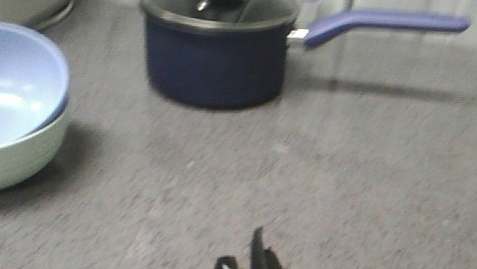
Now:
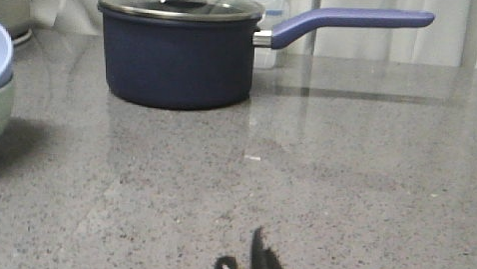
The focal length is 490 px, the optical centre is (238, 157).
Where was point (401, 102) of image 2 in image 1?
[430, 100]
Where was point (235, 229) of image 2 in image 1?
hidden
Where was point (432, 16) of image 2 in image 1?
[467, 24]
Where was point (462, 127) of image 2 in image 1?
out of view
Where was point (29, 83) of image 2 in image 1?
[74, 73]
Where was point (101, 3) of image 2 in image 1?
[143, 6]
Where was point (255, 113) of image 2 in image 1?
[286, 114]
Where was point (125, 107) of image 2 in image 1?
[164, 106]
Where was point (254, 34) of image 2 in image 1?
[288, 36]
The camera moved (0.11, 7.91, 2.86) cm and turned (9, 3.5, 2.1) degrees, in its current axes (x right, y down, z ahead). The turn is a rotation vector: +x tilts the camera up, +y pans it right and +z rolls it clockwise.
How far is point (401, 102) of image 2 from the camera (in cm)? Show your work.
In image 1: (430, 100)
Lens distortion: small
Corrected for the turn = (430, 100) rotated by (-9, -3.5, -2.1) degrees = (394, 171)
Shift in y = 171 - 102 = 69 px
Pixels from centre = 171 - 157 = 14 px
Depth = (focal length * move down - pixels from centre * move ahead) / shift = (490 * 7.91 - 14 * 2.86) / 69 = (3875.9 - 40.04) / 69 = 3835.86 / 69 = 55.6 cm
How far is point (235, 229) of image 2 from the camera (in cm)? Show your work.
In image 1: hidden, so can't triangulate
Depth by eye ≈ 29.6 cm
